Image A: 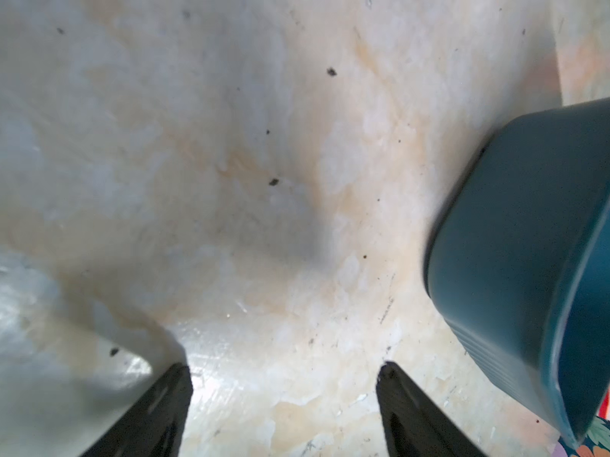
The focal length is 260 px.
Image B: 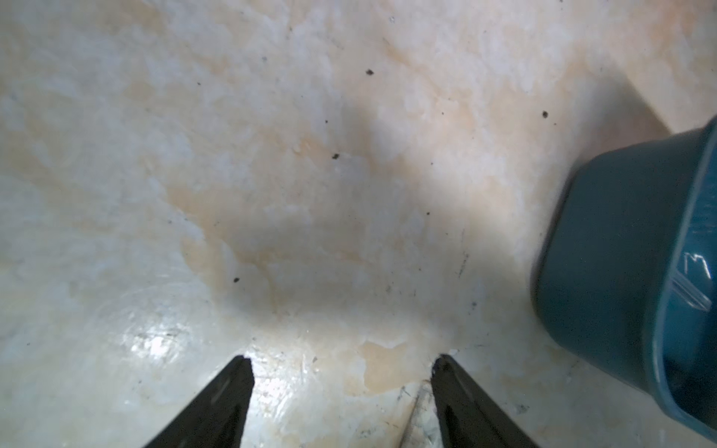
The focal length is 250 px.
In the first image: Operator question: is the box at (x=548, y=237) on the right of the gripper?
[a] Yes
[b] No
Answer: [a]
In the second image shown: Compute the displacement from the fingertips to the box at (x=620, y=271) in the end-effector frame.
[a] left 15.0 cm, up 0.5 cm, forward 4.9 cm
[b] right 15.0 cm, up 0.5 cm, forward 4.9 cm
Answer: [b]
